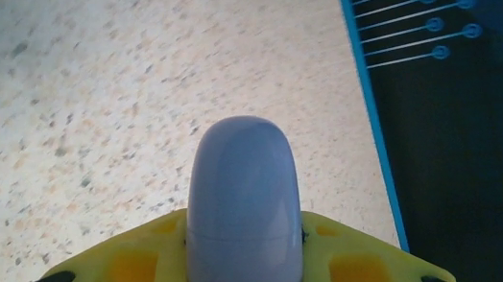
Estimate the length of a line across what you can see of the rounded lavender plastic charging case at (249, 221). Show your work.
True span ≈ 2.0 cm
Edges: (187, 221), (300, 221)
Apparent span = 300 - 187 = 113 px
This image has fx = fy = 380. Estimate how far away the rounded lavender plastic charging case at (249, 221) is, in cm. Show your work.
Depth = focal length × true span / apparent span = 380 × 2.0 / 113 = 6.7 cm
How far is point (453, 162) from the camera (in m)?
0.502
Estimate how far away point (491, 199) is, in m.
0.487
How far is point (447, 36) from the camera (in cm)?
47.1
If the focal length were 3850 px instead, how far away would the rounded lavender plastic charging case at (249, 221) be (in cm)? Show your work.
Depth = focal length × true span / apparent span = 3850 × 2.0 / 113 = 68.1 cm
